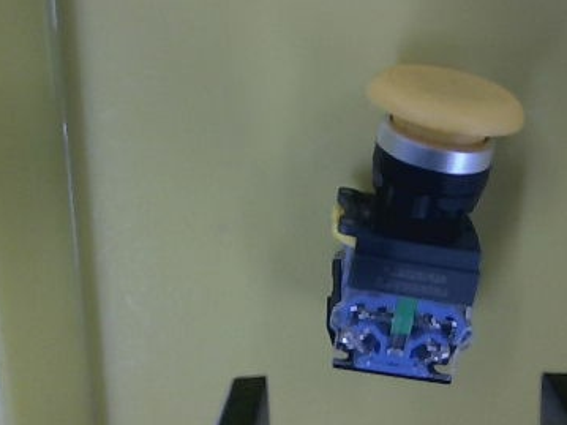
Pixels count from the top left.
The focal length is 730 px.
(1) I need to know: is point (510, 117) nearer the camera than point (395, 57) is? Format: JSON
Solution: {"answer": true}
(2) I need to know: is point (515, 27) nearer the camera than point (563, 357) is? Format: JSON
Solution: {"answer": true}
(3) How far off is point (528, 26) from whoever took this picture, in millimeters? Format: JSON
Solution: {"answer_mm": 185}
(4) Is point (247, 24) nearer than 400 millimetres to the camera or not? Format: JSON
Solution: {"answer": true}
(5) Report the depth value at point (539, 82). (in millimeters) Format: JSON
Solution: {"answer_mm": 191}
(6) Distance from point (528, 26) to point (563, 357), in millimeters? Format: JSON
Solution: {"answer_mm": 103}
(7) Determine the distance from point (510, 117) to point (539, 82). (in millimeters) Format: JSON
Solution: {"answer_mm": 33}
